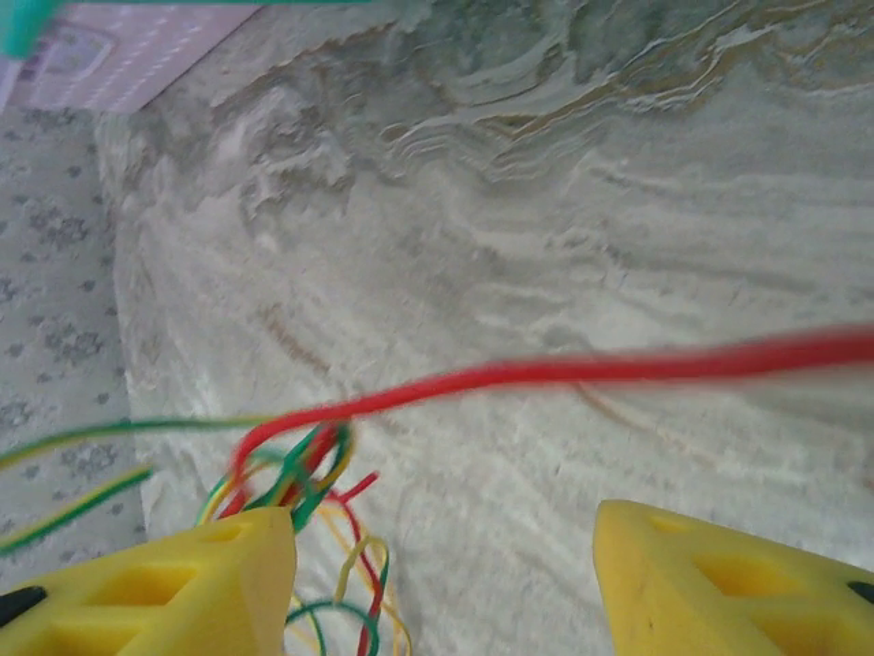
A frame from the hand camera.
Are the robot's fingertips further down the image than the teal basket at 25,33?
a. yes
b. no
a.
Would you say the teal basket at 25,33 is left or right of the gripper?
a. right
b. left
b.
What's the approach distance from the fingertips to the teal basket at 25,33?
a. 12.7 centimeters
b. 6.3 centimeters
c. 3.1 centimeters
b.
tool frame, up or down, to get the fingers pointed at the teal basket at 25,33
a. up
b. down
a.
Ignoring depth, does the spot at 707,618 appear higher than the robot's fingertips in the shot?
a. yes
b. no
b.
